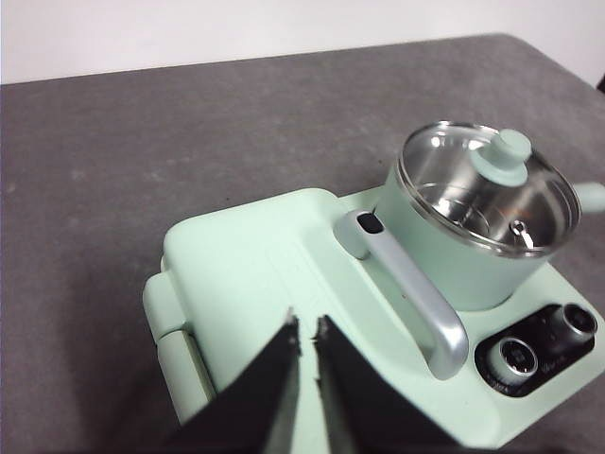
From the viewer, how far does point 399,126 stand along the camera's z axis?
66.3cm

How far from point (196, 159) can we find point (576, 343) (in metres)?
0.444

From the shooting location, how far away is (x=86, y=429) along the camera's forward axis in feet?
1.043

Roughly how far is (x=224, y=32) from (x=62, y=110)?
26.2 centimetres

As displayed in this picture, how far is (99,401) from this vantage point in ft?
1.090

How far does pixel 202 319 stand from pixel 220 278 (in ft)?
0.114

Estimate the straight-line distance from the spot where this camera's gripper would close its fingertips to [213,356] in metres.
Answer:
0.184

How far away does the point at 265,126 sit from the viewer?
602 mm

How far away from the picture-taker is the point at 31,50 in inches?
21.57

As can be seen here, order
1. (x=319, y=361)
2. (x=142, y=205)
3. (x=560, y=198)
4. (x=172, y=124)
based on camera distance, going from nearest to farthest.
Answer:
(x=319, y=361), (x=560, y=198), (x=142, y=205), (x=172, y=124)

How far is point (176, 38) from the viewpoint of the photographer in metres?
0.629

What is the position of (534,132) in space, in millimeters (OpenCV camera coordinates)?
(375, -158, 720)

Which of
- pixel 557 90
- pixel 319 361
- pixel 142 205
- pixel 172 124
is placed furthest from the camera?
pixel 557 90

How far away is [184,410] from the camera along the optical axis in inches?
10.85

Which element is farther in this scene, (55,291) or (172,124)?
(172,124)

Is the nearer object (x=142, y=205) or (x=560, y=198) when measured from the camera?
(x=560, y=198)

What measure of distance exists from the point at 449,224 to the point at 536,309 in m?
0.148

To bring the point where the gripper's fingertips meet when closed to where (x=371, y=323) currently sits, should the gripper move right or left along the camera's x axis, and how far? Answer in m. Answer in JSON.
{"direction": "right", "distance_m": 0.044}

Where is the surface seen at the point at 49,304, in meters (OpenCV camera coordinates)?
(-0.226, 0.067, 0.376)

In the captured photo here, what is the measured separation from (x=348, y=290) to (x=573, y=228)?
188mm

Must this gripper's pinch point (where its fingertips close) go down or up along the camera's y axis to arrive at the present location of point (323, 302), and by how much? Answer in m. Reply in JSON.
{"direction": "down", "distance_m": 0.026}

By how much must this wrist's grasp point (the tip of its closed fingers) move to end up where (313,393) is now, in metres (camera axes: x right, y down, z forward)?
(0.001, 0.077, 0.152)

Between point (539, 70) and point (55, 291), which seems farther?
point (539, 70)

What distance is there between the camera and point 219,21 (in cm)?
64.2

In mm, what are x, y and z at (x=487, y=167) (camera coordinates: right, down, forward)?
(143, -48, 348)

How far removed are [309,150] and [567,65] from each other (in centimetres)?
104.7

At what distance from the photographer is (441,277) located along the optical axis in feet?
1.161
